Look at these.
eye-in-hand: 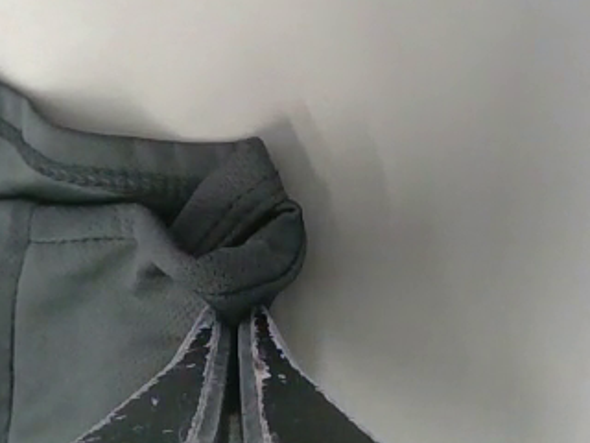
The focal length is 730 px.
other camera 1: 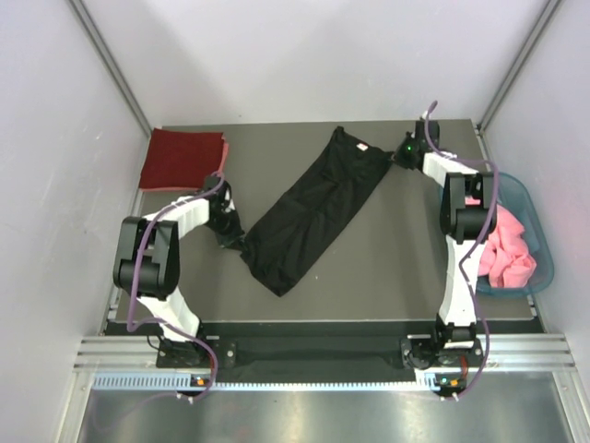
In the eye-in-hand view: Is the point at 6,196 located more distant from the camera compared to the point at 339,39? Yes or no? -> yes
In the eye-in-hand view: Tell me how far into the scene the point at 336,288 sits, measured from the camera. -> 151 mm
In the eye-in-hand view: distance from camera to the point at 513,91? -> 132 mm
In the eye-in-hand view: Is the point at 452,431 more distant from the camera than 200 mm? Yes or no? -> no
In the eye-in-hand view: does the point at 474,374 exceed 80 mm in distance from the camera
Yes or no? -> yes
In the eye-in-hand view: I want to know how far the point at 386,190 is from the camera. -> 144 mm
